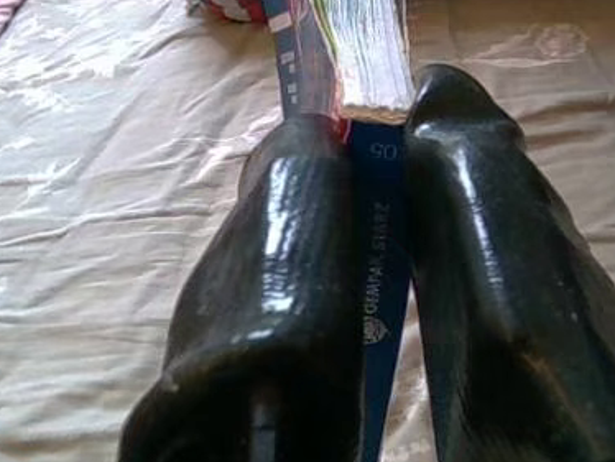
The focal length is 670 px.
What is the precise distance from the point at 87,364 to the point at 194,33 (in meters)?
0.52

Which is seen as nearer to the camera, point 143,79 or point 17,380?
point 17,380

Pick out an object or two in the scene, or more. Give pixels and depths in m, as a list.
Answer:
- book (336,36): 0.099 m

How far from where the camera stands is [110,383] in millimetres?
547

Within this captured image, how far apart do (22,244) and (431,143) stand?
685 millimetres

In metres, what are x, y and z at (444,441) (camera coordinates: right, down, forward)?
(0.017, 0.025, 0.080)

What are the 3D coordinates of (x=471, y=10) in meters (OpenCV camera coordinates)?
(0.210, -0.283, 0.808)

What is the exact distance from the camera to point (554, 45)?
0.73m

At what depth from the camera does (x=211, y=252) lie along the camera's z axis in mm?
72

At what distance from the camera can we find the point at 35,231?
70.1cm

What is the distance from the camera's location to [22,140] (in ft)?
2.70

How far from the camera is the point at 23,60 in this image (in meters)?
0.96

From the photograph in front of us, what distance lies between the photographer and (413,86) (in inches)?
3.54

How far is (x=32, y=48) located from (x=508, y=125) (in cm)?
103.0

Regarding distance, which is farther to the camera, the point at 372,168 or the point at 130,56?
the point at 130,56

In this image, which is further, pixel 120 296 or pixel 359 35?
pixel 120 296

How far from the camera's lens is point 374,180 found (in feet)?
0.28

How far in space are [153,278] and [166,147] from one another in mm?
195
